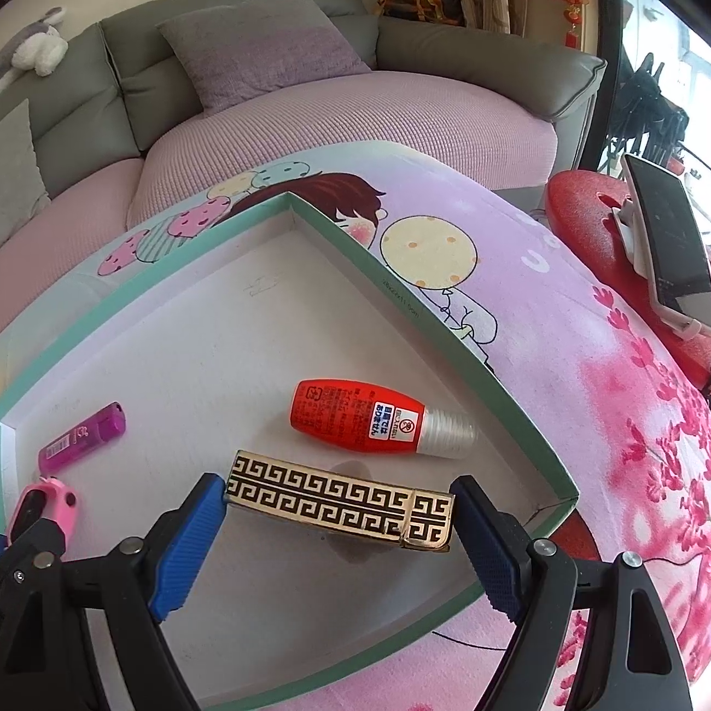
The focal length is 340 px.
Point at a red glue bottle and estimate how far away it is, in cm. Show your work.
Location: (361, 419)
Edges: (291, 405), (476, 436)
Size in the image = √((476 − 291)² + (436 − 405)²) = 188 px
True size ≈ 7.5 cm
Depth = focal length × true size / size in the image = 340 × 7.5 / 188 = 13.6 cm
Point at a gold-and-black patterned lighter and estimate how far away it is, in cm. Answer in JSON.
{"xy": [328, 498], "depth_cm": 10.8}
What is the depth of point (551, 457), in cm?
10.3
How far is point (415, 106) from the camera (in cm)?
38.3
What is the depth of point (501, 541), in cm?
7.4
